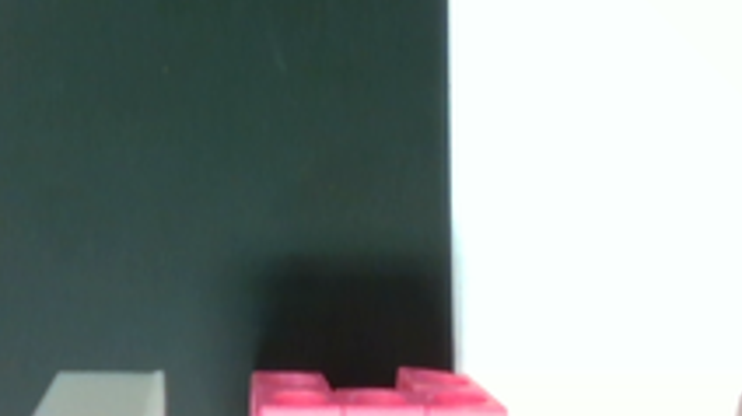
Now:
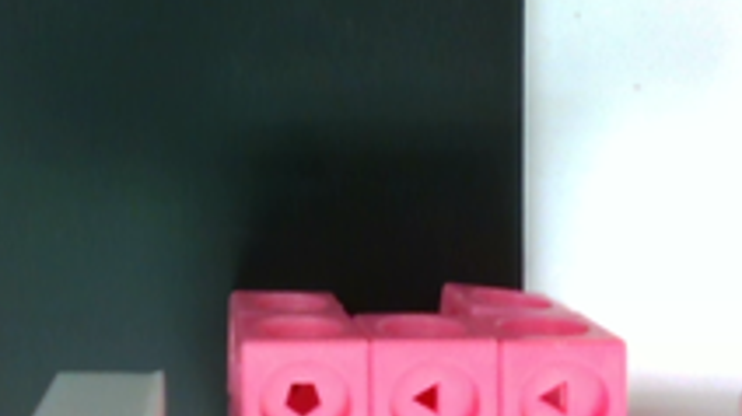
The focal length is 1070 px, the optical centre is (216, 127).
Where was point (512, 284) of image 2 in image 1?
[446, 368]
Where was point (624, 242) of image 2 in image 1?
[524, 339]
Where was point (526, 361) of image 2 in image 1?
out of view
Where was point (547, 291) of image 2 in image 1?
[469, 373]
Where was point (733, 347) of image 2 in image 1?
[603, 413]
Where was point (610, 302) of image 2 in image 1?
[516, 381]
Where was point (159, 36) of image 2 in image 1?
[202, 195]
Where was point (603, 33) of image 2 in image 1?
[506, 193]
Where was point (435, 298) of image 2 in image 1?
[393, 377]
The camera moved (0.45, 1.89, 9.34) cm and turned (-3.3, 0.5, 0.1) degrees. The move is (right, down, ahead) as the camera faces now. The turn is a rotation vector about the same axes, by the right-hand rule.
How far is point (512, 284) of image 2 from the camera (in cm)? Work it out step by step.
In image 1: (446, 368)
Lens distortion: small
Corrected for the turn = (446, 368) rotated by (3.3, -0.5, -0.1) degrees = (434, 303)
Disparity in x = 434 - 512 = -78 px
Pixels from centre = 434 - 216 = 218 px
Depth = (focal length · move right - pixels from centre · move ahead) / disparity = (1070 · 0.45 - 218 · 9.34) / (-78) = (481.5 - 2036.12) / (-78) = -1554.62 / (-78) = 19.9 cm
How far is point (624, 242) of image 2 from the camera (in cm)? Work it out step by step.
In image 1: (524, 339)
Lens distortion: small
Corrected for the turn = (524, 339) rotated by (3.3, -0.5, -0.1) degrees = (511, 275)
Disparity in x = 511 - 624 = -113 px
Pixels from centre = 511 - 216 = 295 px
Depth = (focal length · move right - pixels from centre · move ahead) / disparity = (1070 · 0.45 - 295 · 9.34) / (-113) = (481.5 - 2755.3) / (-113) = -2273.8 / (-113) = 20.1 cm
